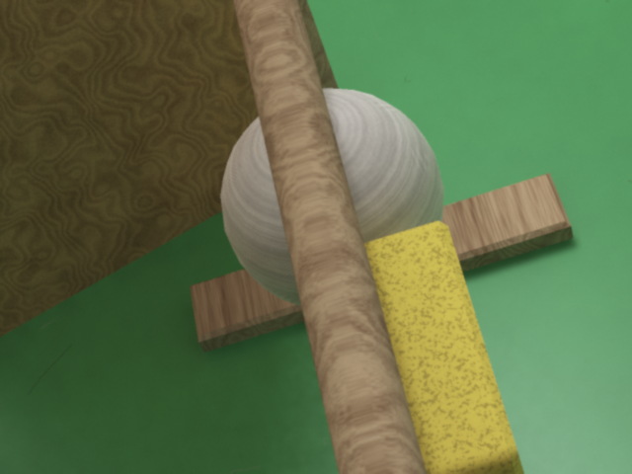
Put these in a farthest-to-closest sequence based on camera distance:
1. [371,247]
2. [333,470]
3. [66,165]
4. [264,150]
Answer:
[66,165] → [333,470] → [264,150] → [371,247]

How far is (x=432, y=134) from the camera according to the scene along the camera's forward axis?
614mm

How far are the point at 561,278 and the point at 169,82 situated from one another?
178 mm

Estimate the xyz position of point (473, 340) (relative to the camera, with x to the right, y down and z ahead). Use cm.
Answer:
(3.8, 2.5, 33.3)

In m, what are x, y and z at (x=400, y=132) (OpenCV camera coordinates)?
(0.024, -0.030, 0.390)

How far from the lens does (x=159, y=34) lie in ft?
1.762

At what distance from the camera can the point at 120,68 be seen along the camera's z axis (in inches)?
21.25

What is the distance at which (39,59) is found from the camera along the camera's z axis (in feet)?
1.704

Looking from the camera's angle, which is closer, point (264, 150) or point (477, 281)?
point (264, 150)

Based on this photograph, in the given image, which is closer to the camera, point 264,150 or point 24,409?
point 264,150

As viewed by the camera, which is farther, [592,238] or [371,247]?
[592,238]

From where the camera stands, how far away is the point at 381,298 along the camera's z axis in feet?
1.138

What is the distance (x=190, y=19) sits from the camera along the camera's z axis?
539 millimetres

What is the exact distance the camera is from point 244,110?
58.4cm

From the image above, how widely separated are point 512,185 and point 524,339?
2.75 inches

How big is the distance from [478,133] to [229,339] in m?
0.145

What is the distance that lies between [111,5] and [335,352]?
25.3 cm

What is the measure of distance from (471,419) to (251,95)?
0.943 feet

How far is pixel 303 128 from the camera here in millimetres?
350

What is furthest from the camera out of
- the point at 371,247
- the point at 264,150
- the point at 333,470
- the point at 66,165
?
the point at 66,165

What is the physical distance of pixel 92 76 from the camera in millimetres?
536

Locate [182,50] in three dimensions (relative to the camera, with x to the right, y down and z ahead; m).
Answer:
(-0.054, -0.075, 0.548)

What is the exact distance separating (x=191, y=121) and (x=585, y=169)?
0.168 metres
